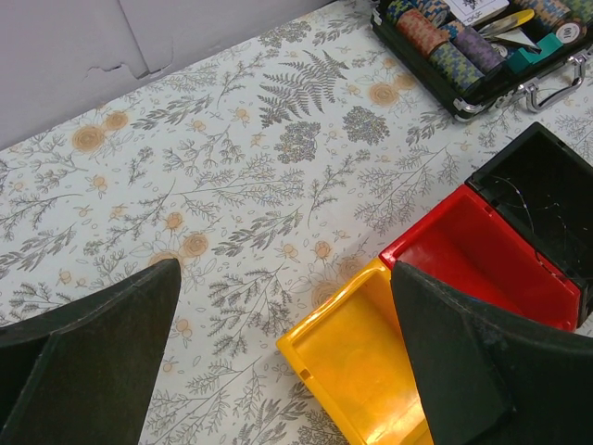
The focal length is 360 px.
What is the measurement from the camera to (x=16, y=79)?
0.396 m

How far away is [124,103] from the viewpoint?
1.552 ft

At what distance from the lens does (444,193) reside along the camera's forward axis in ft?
1.444

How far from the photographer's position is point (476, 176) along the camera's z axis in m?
0.358

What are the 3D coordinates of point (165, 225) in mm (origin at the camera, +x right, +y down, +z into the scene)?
(-141, 0, 415)

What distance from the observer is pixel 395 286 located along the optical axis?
5.82 inches

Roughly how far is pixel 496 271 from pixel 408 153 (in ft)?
0.571

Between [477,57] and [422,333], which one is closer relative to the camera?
[422,333]

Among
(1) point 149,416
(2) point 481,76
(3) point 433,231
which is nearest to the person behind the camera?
(1) point 149,416

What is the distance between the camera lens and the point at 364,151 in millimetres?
458

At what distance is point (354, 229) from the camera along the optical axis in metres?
0.420

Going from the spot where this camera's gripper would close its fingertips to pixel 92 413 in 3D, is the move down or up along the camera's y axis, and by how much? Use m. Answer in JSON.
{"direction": "down", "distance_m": 0.026}

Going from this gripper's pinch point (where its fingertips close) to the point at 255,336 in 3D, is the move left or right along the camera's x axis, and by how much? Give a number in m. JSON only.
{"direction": "left", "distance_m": 0.034}

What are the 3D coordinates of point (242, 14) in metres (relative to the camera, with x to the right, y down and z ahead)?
(-0.065, -0.291, 0.497)

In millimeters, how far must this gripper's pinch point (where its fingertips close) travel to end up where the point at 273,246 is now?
261

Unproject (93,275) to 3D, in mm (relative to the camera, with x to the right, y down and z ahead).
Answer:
(-213, 54, 392)

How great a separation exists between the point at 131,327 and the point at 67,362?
0.030m

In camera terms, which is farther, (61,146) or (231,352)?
(61,146)

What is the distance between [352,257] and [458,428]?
0.317m

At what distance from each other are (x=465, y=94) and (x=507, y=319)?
1.492ft

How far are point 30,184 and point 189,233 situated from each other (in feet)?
0.672

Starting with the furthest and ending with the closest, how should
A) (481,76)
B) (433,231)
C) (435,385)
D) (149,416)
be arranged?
1. (481,76)
2. (433,231)
3. (149,416)
4. (435,385)

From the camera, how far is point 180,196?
0.428 meters

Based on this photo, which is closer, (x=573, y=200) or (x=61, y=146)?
(x=573, y=200)

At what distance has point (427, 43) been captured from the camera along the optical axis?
471 mm

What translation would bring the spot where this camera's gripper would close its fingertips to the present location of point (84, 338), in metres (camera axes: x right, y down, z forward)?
(-0.045, 0.007, -0.068)

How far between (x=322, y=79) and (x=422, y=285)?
0.439 metres
